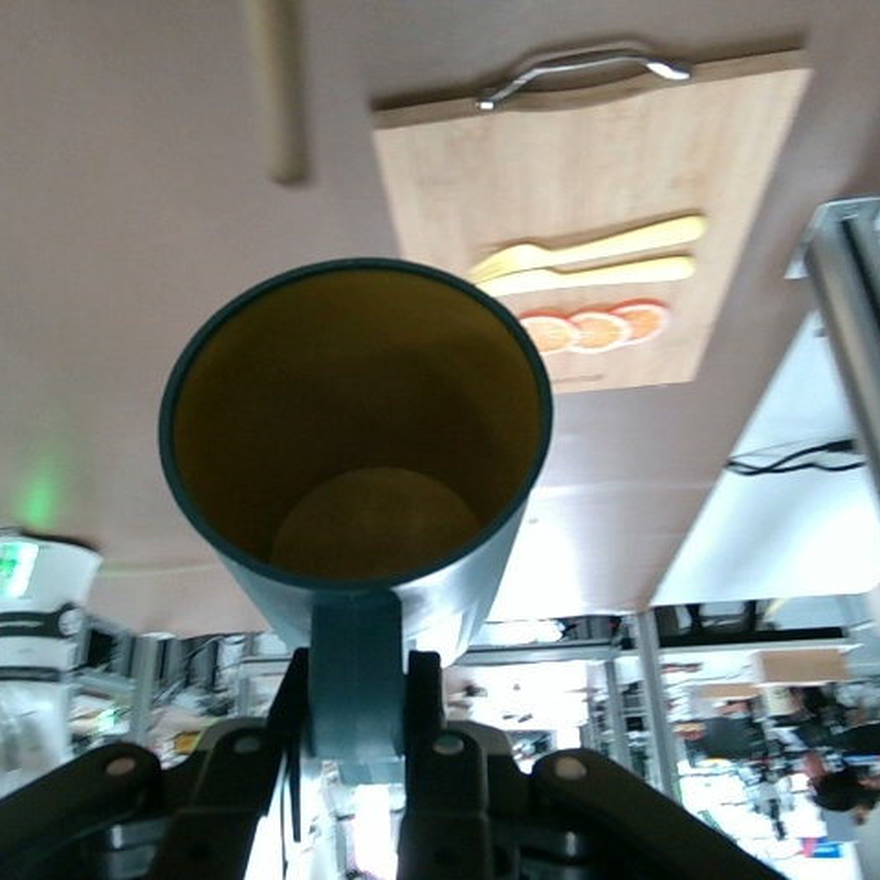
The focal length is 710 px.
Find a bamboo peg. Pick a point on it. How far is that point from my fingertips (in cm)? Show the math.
Where the fingertips would meet: pixel (364, 716), depth ~ 16.4 cm
Bamboo peg: pixel (277, 88), depth ~ 39.7 cm
Ahead = object depth - fingertip depth = 39.7 - 16.4 = 23.3 cm
Right of the fingertips ~ -6.4 cm
Down from the fingertips ~ -26.4 cm
Distance = sqrt(ahead**2 + right**2 + down**2) = sqrt(23.3**2 + (-6.4)**2 + (-26.4)**2) = 35.8 cm
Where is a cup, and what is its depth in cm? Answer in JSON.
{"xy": [356, 448], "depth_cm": 19.7}
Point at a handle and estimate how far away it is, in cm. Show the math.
Position in the image: (356, 690)
Edge pixels: (308, 688), (404, 688)
Apparent size = 404 - 308 = 96 px
Real size ~ 1.6 cm
Depth = focal length * real size / apparent size = 710 * 1.6 / 96 = 11.8 cm
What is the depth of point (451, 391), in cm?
17.3
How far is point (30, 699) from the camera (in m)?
0.993
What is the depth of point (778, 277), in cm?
55.3
